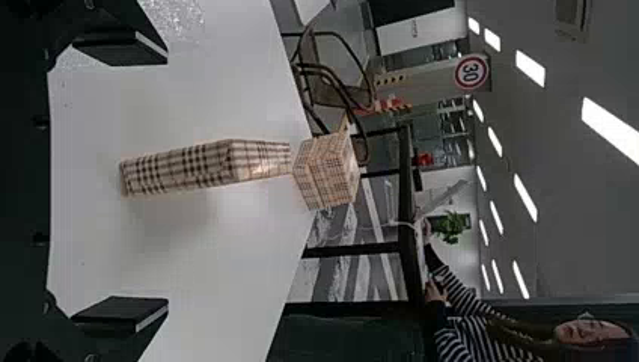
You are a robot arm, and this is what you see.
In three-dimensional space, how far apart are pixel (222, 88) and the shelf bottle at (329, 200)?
I can't answer that: there isn't a shelf bottle in the photo.
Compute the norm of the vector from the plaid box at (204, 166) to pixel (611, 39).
Roughly 383.8 cm
